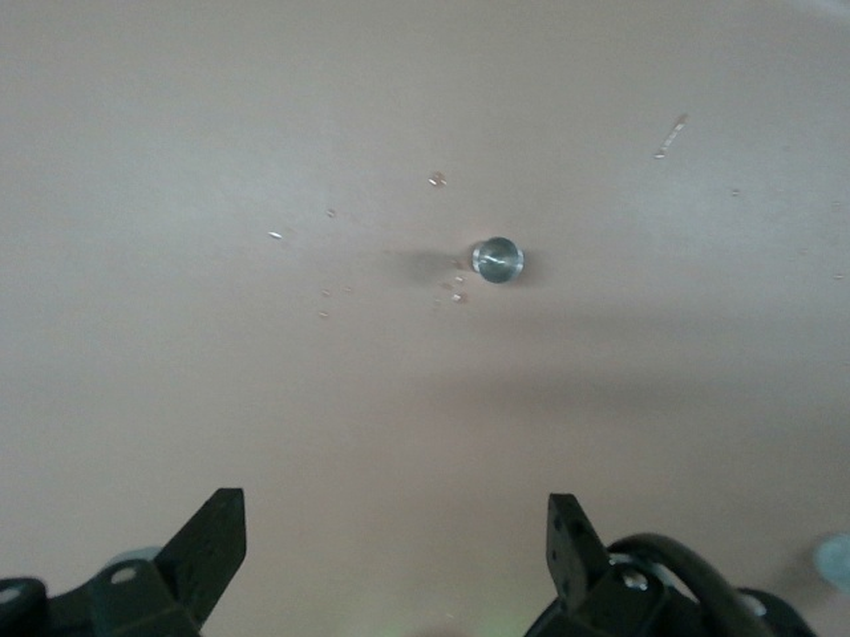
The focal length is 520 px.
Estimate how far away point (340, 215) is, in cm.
62.7
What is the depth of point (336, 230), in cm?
63.0
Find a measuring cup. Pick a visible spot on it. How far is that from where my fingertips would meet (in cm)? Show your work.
Where the fingertips would meet: pixel (396, 518), depth ≈ 16.4 cm
Measuring cup: pixel (497, 259), depth ≈ 63.6 cm
Ahead = object depth − fingertip depth = 63.6 − 16.4 = 47.2 cm
Right of the fingertips ≈ 9.4 cm
Down from the fingertips ≈ -14.2 cm
Straight-line distance = √(ahead² + right² + down²) = √(47.2² + 9.4² + (-14.2)²) = 50.2 cm
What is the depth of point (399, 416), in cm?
66.6
